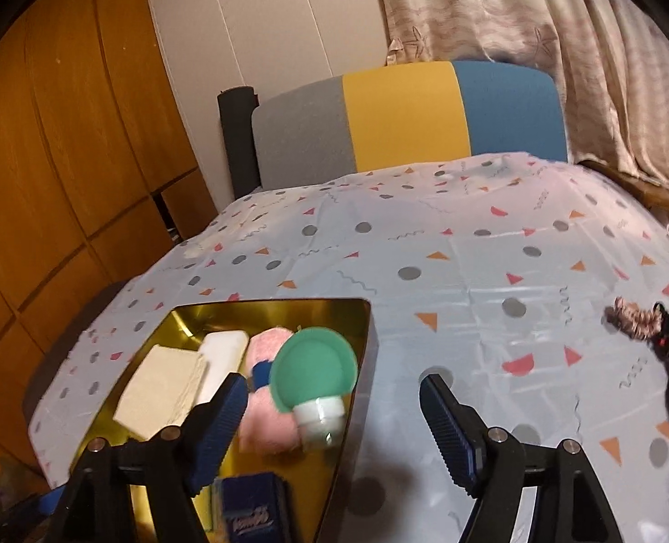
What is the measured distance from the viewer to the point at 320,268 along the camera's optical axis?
416 mm

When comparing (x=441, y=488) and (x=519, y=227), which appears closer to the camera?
(x=441, y=488)

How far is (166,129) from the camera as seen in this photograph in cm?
106.8

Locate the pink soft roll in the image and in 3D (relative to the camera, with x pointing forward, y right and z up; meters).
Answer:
(267, 419), at (0.182, -0.050, -0.108)

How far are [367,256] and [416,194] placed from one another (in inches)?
10.79

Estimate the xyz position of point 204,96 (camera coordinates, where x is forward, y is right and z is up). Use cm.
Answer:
(108.1, -62.7, 88.6)

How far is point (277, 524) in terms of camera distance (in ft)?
0.39

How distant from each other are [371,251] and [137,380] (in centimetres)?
36.1

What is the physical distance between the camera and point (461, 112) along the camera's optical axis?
70.7cm

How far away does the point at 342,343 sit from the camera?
0.19 meters

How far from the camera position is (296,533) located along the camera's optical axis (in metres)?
0.13

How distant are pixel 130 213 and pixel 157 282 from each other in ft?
2.02

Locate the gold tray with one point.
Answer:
[362,346]

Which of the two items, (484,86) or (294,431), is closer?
(294,431)

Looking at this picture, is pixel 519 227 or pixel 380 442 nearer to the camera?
pixel 380 442

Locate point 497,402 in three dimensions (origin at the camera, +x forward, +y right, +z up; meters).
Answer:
(0.186, 0.137, -0.105)

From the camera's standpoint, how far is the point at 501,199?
18.29 inches

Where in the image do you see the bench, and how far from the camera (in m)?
(472,278), 0.322 m

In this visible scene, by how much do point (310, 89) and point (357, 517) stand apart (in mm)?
1079

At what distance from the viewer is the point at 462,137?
0.74 meters
